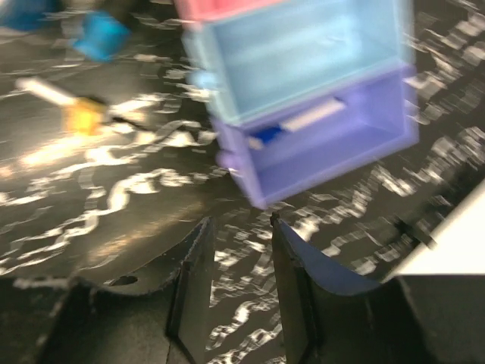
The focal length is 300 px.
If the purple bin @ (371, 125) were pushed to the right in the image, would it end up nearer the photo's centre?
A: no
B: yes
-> A: no
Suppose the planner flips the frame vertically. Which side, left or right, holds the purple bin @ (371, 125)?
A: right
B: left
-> A: right
